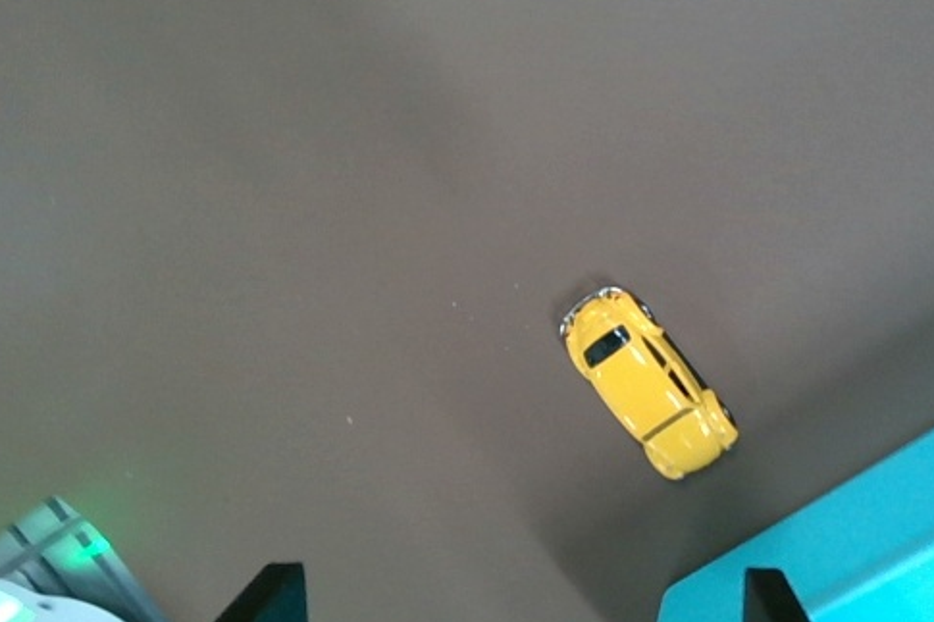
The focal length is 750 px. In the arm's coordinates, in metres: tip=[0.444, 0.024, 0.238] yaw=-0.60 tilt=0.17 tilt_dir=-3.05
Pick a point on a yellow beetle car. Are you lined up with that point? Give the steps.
Yellow beetle car: pixel (621, 347)
Spot straight below the gripper: (610, 341)
Error right in the picture ≈ 0.006 m
Error up in the picture ≈ -0.003 m
Picture right, in the arm's axes = (cos(yaw), sin(yaw)) = (cos(-0.60), sin(-0.60)) = (0.825, -0.565)
Picture up, in the arm's axes = (-sin(yaw), cos(yaw)) = (0.565, 0.825)
Move = error right × picture right + error up × picture up = 0.006 × (0.825, -0.565) + (-0.003) × (0.565, 0.825) = (0.003, -0.006) m
Target = tip + move = (0.444, 0.024) + (0.003, -0.006) = (0.447, 0.018) m
Distance to move = √(0.003² + (-0.006)²) = 0.007 m
Lined up (within 0.02 m)? 0.007 < 0.02, so yes
